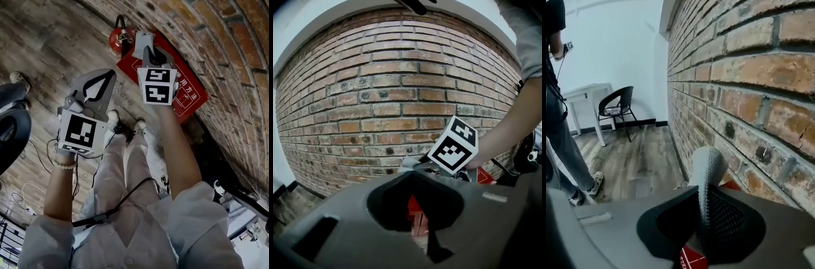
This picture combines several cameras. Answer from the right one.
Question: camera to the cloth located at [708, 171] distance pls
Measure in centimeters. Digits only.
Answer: 9.9

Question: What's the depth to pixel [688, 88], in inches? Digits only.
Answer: 17.5

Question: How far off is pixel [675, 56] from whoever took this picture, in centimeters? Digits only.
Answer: 73.4

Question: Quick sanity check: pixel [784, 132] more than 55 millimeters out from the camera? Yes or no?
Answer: yes

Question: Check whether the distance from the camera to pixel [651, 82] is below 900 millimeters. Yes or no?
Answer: no

